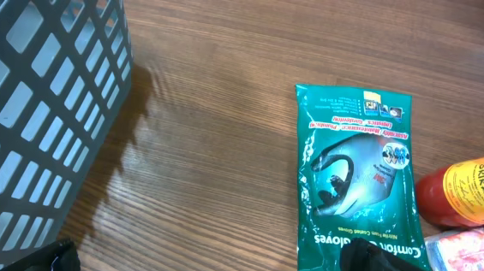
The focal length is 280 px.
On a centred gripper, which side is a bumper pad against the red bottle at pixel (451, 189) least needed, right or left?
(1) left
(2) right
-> 1
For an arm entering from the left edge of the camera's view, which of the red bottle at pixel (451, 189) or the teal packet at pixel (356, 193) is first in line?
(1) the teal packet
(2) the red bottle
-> 1
